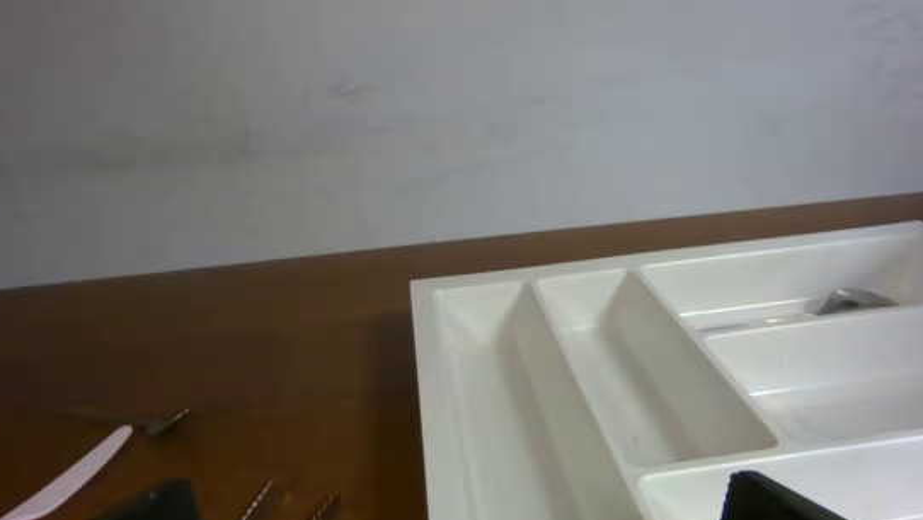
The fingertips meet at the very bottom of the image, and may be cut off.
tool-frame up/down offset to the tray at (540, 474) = down: 6.2 inches
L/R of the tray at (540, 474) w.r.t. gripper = right
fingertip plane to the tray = 7.0 inches
